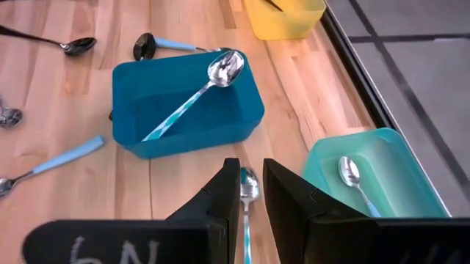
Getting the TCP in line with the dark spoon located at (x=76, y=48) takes 0.276 m left and 0.047 m up.
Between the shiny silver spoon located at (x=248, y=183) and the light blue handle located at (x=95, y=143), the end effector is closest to the shiny silver spoon.
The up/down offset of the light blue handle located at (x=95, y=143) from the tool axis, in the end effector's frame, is 0.073 m down.
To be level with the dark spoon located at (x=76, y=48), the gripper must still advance 0.326 m.
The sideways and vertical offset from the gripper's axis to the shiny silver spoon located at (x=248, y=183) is 0.009 m right and 0.120 m down.
